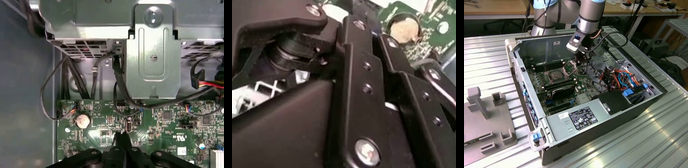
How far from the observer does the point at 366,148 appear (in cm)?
7.0

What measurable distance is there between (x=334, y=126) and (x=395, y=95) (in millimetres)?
39

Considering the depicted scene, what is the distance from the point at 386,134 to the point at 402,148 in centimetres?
1.2

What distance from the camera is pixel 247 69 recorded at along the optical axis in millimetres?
98

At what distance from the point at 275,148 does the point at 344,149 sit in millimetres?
14

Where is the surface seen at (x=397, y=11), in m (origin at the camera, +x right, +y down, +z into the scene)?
(0.035, -0.049, 0.201)

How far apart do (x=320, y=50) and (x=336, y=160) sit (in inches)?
2.31

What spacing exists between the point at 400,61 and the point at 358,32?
2.1cm

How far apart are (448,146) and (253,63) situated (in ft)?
0.211

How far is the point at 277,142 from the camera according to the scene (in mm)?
67

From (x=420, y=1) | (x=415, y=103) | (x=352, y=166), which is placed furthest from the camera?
(x=420, y=1)

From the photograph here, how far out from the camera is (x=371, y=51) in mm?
116

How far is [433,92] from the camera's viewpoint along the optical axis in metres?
0.106

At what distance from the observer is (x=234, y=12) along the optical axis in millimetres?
88

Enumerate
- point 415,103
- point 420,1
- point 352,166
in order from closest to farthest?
1. point 352,166
2. point 415,103
3. point 420,1

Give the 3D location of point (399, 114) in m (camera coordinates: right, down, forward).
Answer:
(0.017, 0.009, 0.100)

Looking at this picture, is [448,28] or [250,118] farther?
[448,28]

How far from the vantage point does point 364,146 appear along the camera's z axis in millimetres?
70

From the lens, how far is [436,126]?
0.090 meters

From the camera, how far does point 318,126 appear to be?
77 millimetres

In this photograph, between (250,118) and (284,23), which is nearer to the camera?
(250,118)

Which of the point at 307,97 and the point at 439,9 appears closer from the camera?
the point at 307,97

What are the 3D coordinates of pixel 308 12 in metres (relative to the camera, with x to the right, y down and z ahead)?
(-0.013, -0.026, 0.110)
